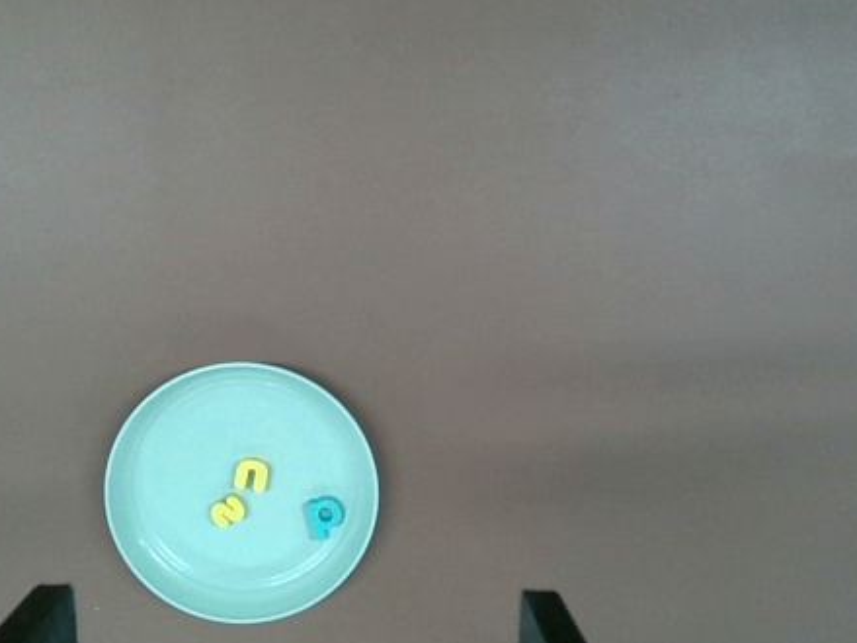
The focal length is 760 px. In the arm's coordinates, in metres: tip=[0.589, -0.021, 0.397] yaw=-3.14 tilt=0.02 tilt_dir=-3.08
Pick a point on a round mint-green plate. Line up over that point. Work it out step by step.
Round mint-green plate: at (229, 552)
Spot straight below the gripper: (321, 351)
Gap right in the picture: about -0.071 m
Gap up in the picture: about -0.153 m
Picture right, in the arm's axes = (cos(yaw), sin(yaw)) = (cos(-3.14), sin(-3.14)) = (-1.000, -0.002)
Picture up, in the arm's axes = (-sin(yaw), cos(yaw)) = (0.002, -1.000)
Move = gap right * picture right + gap up * picture up = -0.071 * (-1.000, -0.002) + (-0.153) * (0.002, -1.000) = (0.071, 0.153) m
New position = tip + move = (0.589, -0.021) + (0.071, 0.153) = (0.660, 0.132) m
Length of the move = sqrt(0.071^2 + 0.153^2) = 0.169 m
Already lined up (within 0.02 m)? 0.169 >= 0.02, so no
